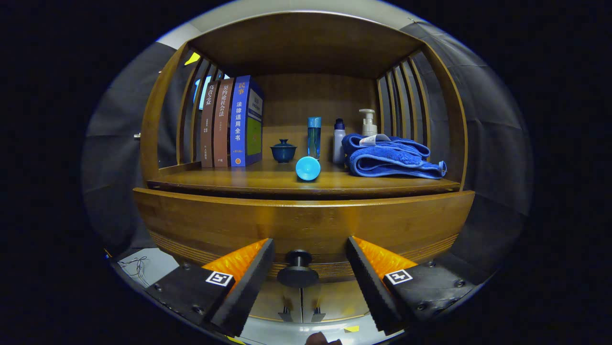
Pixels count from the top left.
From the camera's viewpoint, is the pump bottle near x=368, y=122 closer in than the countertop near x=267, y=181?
No
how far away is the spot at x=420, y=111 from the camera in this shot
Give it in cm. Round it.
27 cm
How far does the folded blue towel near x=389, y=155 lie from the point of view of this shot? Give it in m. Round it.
0.22 m
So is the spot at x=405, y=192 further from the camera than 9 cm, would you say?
Yes
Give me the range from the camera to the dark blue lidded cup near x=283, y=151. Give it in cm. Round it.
40 cm
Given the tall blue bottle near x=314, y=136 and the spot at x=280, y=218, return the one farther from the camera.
The tall blue bottle near x=314, y=136
